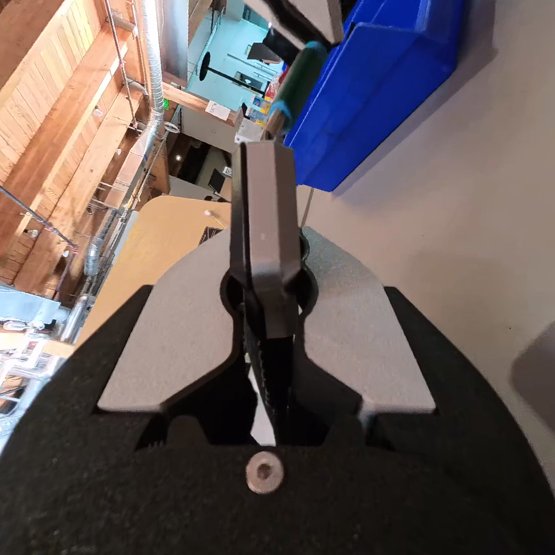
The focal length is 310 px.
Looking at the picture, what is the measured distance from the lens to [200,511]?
4.7 cm

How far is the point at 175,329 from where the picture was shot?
0.261 feet

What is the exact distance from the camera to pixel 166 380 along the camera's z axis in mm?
68

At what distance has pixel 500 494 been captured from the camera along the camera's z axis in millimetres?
54

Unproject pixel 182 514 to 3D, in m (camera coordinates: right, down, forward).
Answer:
(-0.014, 0.033, 0.047)

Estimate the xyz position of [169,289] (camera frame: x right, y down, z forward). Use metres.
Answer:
(-0.032, 0.003, 0.092)

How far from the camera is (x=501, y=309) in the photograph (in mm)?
166

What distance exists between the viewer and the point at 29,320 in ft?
12.038

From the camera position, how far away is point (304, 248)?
0.365 ft

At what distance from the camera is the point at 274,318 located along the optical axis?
0.091m

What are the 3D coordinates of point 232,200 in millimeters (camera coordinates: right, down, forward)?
(-13, -22, 84)

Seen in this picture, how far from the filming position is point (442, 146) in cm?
25.9
